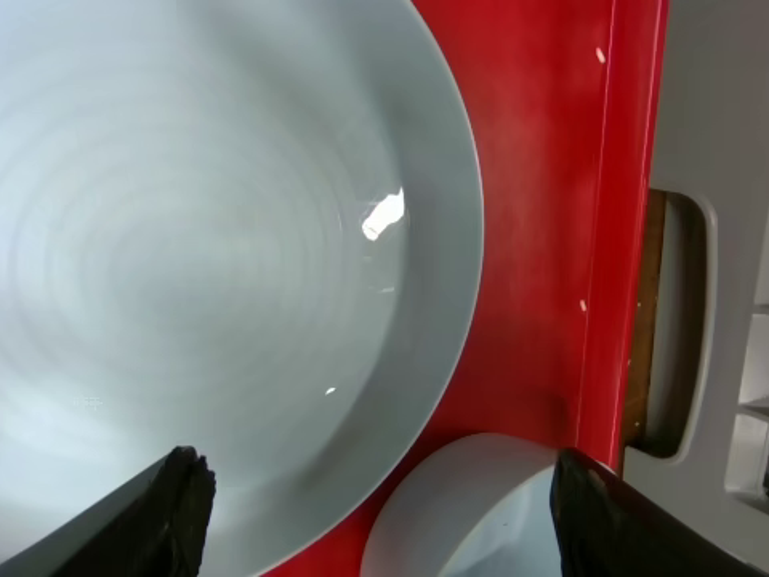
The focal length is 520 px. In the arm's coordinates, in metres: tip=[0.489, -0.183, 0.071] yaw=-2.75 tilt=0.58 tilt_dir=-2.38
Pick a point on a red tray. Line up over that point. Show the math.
Red tray: pixel (561, 104)
Where the gripper would land: (253, 349)
Offset right in the picture ≈ 0.125 m
Offset up in the picture ≈ 0.076 m
Picture right, in the arm's axes = (cos(yaw), sin(yaw)) = (cos(-2.75), sin(-2.75)) = (-0.924, -0.382)
Picture up, in the arm's axes = (-sin(yaw), cos(yaw)) = (0.382, -0.924)
Move = offset right × picture right + offset up × picture up = 0.125 × (-0.924, -0.382) + 0.076 × (0.382, -0.924) = (-0.086, -0.118) m
Target = tip + move = (0.489, -0.183) + (-0.086, -0.118) = (0.403, -0.301) m
Distance to move = √((-0.086)² + (-0.118)²) = 0.146 m
Already lined up (within 0.02 m)? 0.146 ≥ 0.02, so no
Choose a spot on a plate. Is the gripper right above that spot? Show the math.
Plate: pixel (177, 183)
Where the gripper would land: (253, 349)
Offset right in the picture ≈ -0.018 m
Offset up in the picture ≈ 0.048 m
Picture right, in the arm's axes = (cos(yaw), sin(yaw)) = (cos(-2.75), sin(-2.75)) = (-0.924, -0.382)
Picture up, in the arm's axes = (-sin(yaw), cos(yaw)) = (0.382, -0.924)
Move = offset right × picture right + offset up × picture up = -0.018 × (-0.924, -0.382) + 0.048 × (0.382, -0.924) = (0.035, -0.037) m
Target = tip + move = (0.489, -0.183) + (0.035, -0.037) = (0.524, -0.220) m
Distance to move = √(0.035² + (-0.037)²) = 0.051 m
Lined up (within 0.02 m)? 0.051 ≥ 0.02, so no
